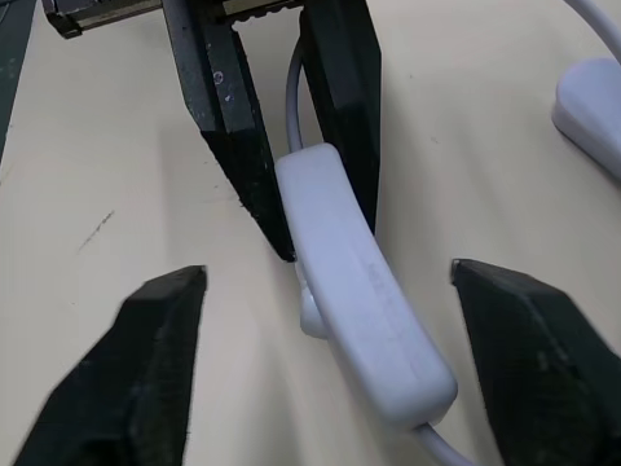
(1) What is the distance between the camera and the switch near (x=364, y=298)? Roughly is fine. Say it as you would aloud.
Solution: nine centimetres
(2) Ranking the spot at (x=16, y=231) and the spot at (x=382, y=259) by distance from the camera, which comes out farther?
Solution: the spot at (x=16, y=231)
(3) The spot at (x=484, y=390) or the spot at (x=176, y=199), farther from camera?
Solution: the spot at (x=176, y=199)
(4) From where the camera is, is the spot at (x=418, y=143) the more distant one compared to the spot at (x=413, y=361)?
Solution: yes
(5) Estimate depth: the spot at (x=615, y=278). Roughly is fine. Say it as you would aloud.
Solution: seventeen centimetres
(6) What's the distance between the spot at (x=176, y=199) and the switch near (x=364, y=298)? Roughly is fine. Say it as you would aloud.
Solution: twelve centimetres
